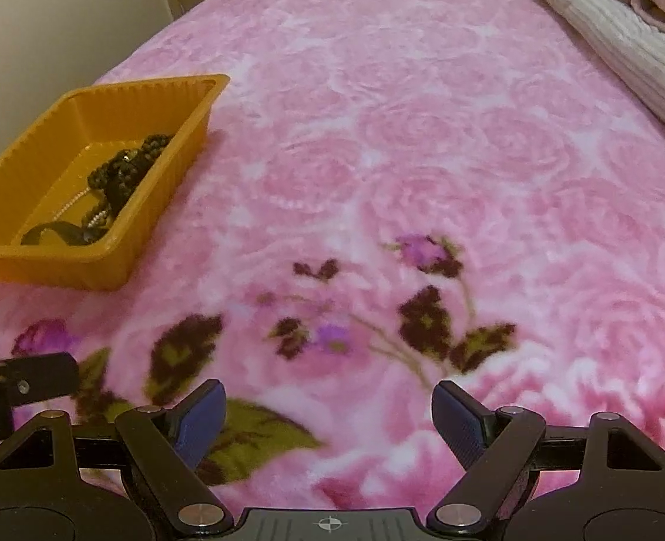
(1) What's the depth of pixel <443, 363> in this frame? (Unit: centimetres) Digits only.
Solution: 22.6
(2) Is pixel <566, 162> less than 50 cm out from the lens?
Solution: yes
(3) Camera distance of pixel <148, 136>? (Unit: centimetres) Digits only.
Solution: 44.1
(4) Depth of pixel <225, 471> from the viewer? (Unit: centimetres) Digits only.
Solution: 19.8
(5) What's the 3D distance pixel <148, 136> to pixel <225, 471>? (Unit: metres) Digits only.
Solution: 0.379
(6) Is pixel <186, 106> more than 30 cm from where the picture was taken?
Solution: yes
